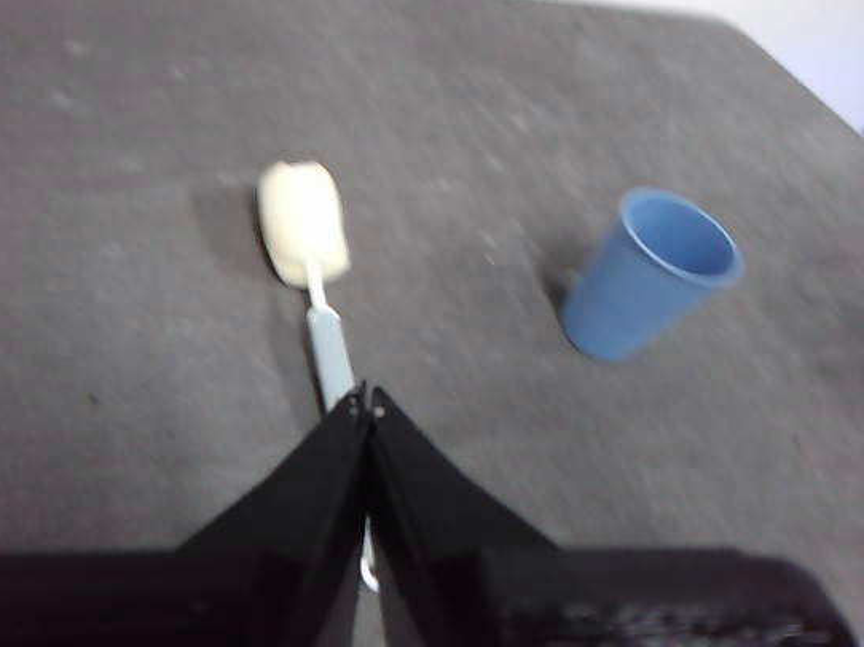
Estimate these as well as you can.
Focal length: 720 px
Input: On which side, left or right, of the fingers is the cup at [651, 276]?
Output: Right.
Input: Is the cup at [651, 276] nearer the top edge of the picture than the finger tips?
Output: Yes.
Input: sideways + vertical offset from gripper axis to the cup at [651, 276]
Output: Right 0.176 metres, down 0.091 metres.
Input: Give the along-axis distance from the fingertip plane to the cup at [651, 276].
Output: ~0.303 metres.
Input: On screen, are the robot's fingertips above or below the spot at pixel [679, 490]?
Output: Above.
